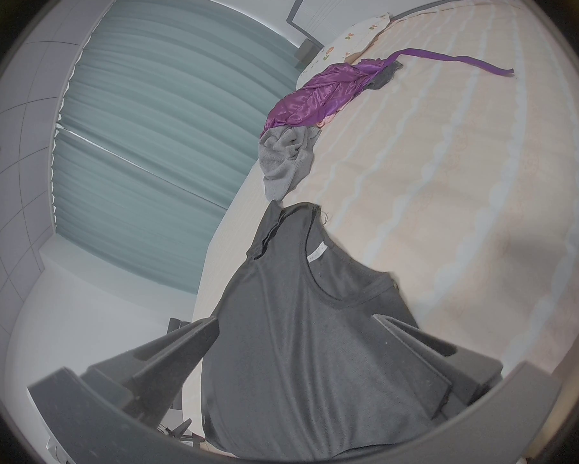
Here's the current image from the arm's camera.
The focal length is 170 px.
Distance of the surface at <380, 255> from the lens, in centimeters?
The surface at <380, 255> sits about 15.5 cm away.
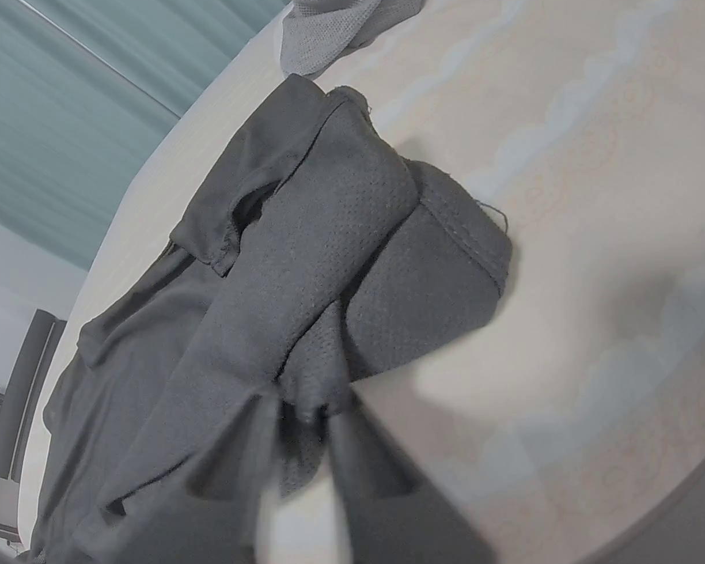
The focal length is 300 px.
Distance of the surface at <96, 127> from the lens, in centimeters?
The surface at <96, 127> sits about 109.1 cm away.
